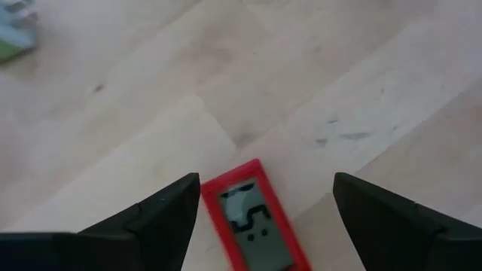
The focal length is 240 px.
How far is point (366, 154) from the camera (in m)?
0.13
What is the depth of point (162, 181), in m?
0.14
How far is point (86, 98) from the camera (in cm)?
15.2
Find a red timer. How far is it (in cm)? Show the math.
Location: (248, 217)
Opposite edges: (222, 243), (284, 213)
Span in the image = sqrt((284 - 222)**2 + (243 - 213)**2) = 69 px
True span ~ 3.4 cm
Depth = focal length * true span / span in the image = 240 * 3.4 / 69 = 11.8 cm
